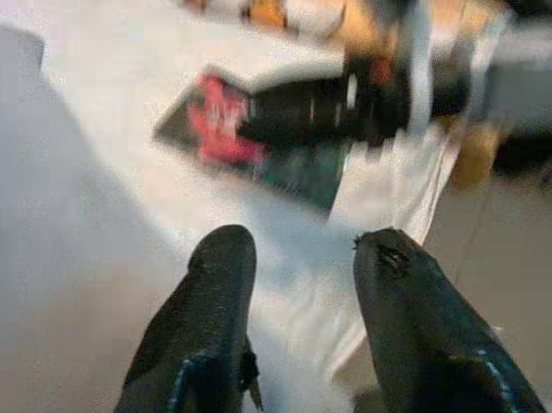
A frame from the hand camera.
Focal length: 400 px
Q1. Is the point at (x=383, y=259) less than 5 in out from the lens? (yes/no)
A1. yes

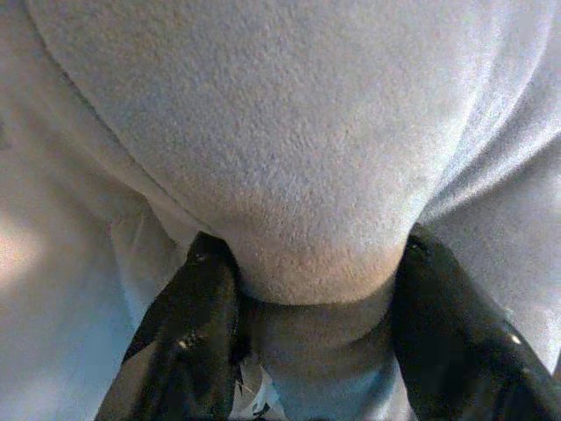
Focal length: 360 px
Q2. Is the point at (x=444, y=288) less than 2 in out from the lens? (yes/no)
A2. no

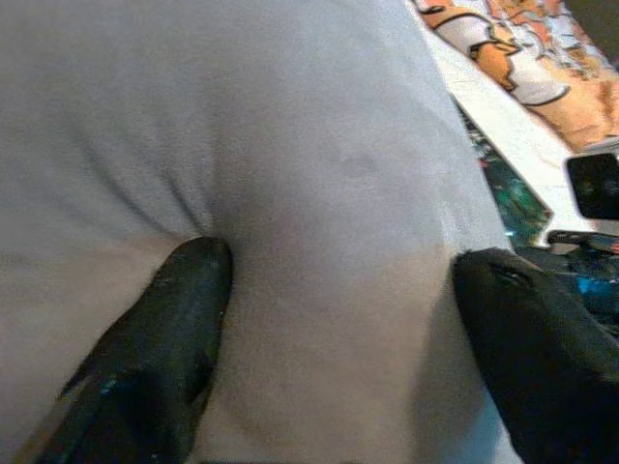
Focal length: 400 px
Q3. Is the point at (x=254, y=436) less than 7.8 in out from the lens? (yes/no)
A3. yes

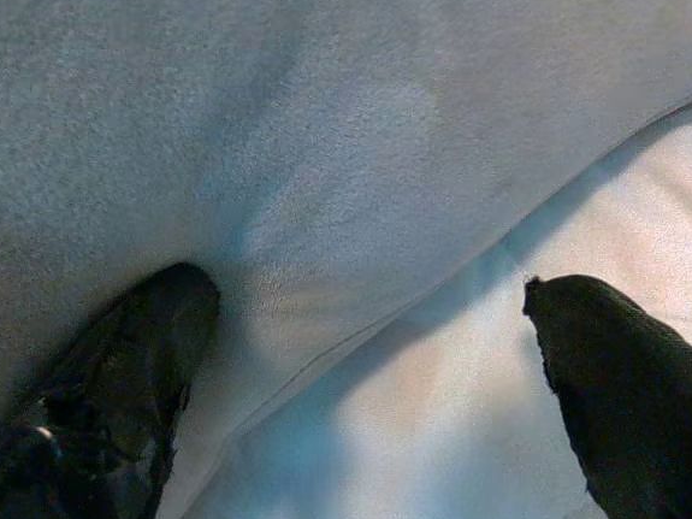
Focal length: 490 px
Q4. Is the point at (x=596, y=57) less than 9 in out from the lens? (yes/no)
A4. yes

